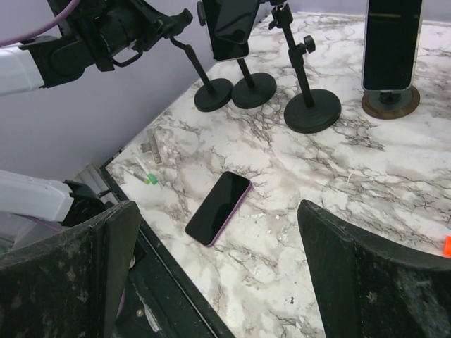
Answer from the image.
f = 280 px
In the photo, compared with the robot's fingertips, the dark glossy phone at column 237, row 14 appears higher.
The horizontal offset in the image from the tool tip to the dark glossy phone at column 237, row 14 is 2.1 centimetres to the right.
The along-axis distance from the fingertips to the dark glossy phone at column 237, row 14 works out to 34.7 centimetres.
